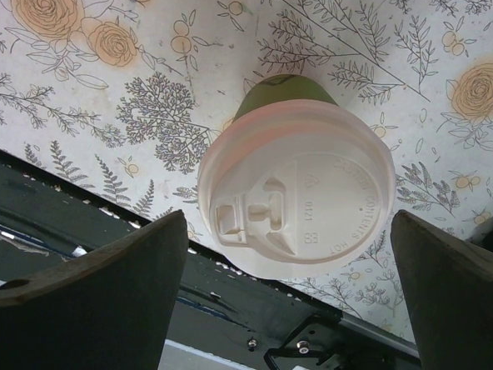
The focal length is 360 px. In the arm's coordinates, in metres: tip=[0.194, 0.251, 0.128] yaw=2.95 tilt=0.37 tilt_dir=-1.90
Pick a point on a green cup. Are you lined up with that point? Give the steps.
Green cup: pixel (286, 87)
Spot straight below the gripper: (288, 212)
Offset right in the image ≈ 0.002 m
Offset up in the image ≈ 0.031 m
Image right, in the arm's axes = (cos(yaw), sin(yaw)) = (cos(2.95), sin(2.95)) = (-0.982, 0.190)
Image up, in the arm's axes = (-sin(yaw), cos(yaw)) = (-0.190, -0.982)
Move = offset right · image right + offset up · image up = 0.002 · (-0.982, 0.190) + 0.031 · (-0.190, -0.982) = (-0.008, -0.030) m
Goal = tip + move = (0.194, 0.251) + (-0.008, -0.030) = (0.186, 0.221) m
Distance to move = √((-0.008)² + (-0.030)²) = 0.031 m
Lined up (within 0.02 m)? 0.031 ≥ 0.02, so no
